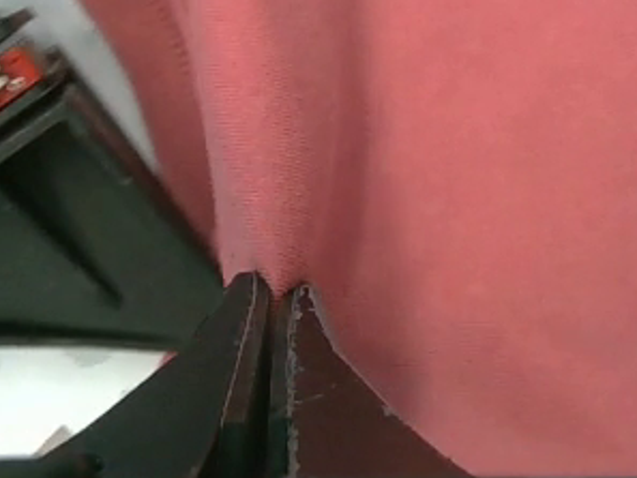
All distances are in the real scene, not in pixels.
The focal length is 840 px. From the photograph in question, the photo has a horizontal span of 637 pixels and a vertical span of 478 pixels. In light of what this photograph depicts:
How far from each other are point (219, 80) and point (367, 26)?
0.166 ft

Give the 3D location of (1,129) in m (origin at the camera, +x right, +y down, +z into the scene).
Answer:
(-0.060, -0.021, 0.157)

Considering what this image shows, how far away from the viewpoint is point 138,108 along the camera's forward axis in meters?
0.222

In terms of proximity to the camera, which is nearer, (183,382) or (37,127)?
(183,382)

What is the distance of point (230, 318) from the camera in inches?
4.78

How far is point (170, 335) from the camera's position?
0.197 metres

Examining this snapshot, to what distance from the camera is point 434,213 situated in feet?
0.652

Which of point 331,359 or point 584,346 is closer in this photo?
point 331,359

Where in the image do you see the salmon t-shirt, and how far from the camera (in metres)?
[588,22], 0.192 metres

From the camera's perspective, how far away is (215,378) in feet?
0.323

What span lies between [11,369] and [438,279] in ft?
0.410

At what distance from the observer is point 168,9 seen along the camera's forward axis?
0.213m

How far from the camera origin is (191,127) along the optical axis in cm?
21.4

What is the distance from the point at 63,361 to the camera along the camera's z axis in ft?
0.776

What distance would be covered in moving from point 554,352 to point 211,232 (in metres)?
0.088

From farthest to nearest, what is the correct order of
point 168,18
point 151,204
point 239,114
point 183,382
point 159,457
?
point 168,18 → point 151,204 → point 239,114 → point 183,382 → point 159,457

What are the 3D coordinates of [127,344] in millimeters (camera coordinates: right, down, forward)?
(-44, 24, 196)

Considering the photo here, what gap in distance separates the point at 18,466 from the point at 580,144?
17.9cm
